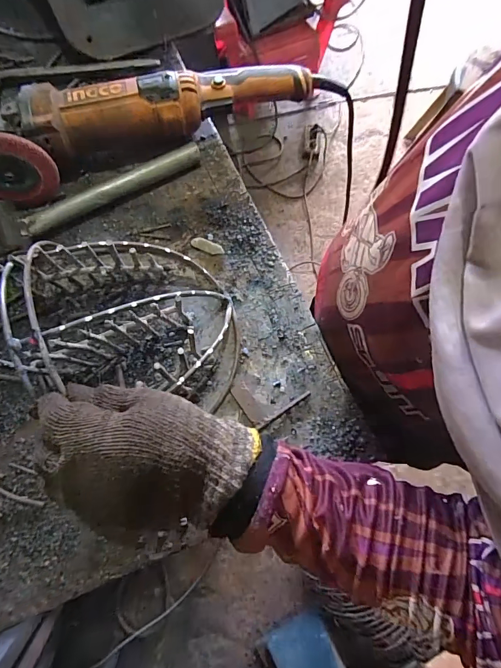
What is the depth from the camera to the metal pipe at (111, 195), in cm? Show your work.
Opposite edges: (21, 231), (200, 151)
True span parallel to the image plane ~ 22.5 cm
Span in the image = sqrt((200 - 21)**2 + (231 - 151)**2) = 196 px
Focal length ~ 380 px
Depth = focal length * true span / span in the image = 380 * 22.5 / 196 = 43.6 cm
